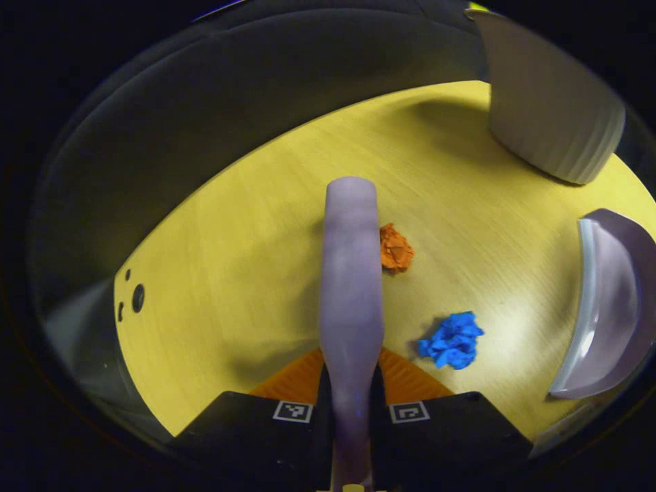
the orange paper wad seen at [395, 249] depth estimate: 148 mm
the yellow desk seen at [244, 260]/the blue paper wad seen at [452, 340] farther from lens: the yellow desk
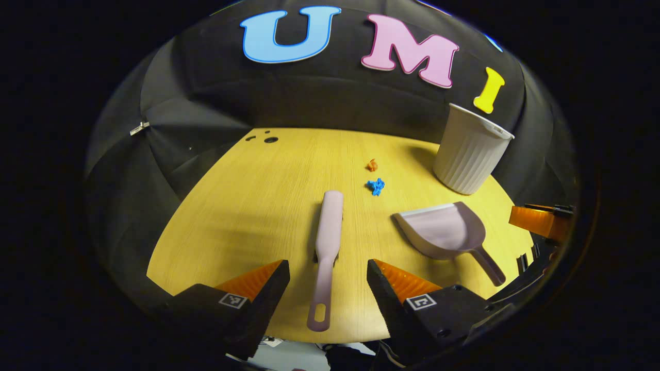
the blue scrap seen at [376, 186] depth estimate: 372 mm
the orange scrap seen at [372, 165]/the desktop seen at [247, 206] farther from lens: the orange scrap
